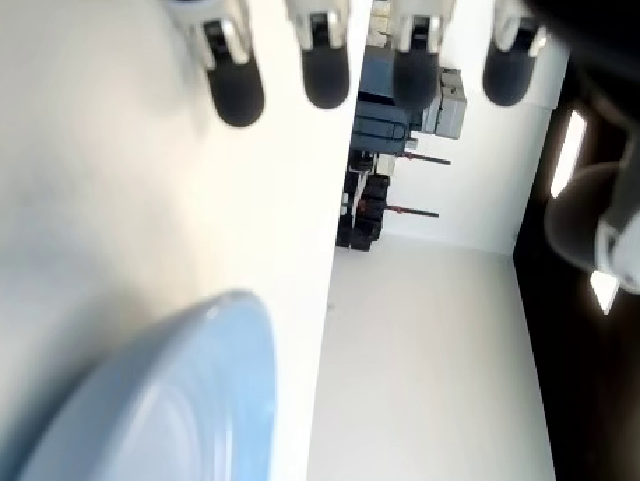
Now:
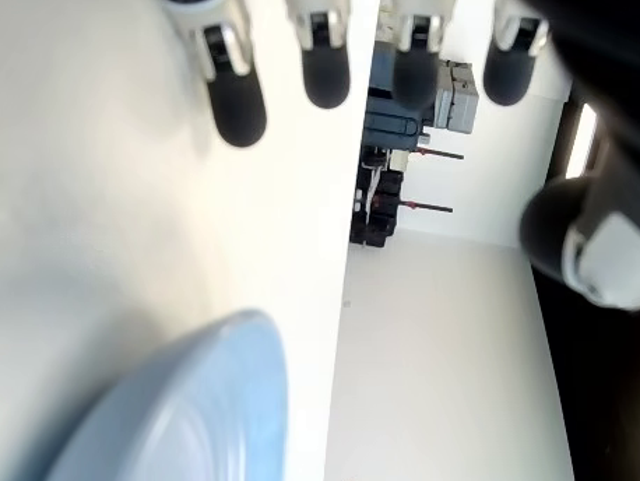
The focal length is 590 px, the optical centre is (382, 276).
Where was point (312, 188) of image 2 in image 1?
[300, 183]
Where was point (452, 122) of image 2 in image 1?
[439, 127]
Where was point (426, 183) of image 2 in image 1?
[413, 188]
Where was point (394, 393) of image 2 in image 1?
[377, 397]
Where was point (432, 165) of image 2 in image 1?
[419, 170]
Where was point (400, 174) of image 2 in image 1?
[386, 178]
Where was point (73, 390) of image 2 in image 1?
[58, 370]
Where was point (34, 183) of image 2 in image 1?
[27, 153]
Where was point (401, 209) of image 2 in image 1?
[387, 213]
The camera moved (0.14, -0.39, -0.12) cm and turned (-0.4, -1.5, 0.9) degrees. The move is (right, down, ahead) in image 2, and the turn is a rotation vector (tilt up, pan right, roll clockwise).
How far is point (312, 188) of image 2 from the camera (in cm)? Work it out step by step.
In image 1: (300, 183)
Lens distortion: small
Corrected for the turn = (300, 183) rotated by (0.4, 1.5, -0.9) degrees = (314, 180)
Disparity in y = 180 − 188 = -8 px, too small to triangulate
Depth ≈ 32.6 cm
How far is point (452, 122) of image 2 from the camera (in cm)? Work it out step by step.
In image 1: (439, 127)
Lens distortion: small
Corrected for the turn = (439, 127) rotated by (0.4, 1.5, -0.9) degrees = (452, 121)
Disparity in y = 121 − 122 = -1 px, too small to triangulate
Depth ≈ 573.1 cm
